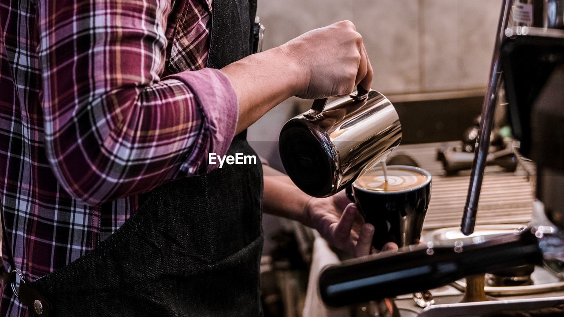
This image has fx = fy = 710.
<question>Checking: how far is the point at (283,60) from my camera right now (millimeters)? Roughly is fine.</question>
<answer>Around 647 mm</answer>
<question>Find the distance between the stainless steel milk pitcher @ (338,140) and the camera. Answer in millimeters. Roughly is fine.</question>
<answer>Around 703 mm</answer>
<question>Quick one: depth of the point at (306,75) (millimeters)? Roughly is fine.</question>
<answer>Around 659 mm</answer>
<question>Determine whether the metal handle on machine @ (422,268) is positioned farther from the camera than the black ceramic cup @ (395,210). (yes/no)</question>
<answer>No</answer>
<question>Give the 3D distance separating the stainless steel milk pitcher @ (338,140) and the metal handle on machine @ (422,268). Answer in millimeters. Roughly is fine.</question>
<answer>Around 220 mm</answer>
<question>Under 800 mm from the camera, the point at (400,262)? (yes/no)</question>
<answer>Yes</answer>
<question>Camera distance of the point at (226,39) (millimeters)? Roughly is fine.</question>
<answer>Around 703 mm</answer>
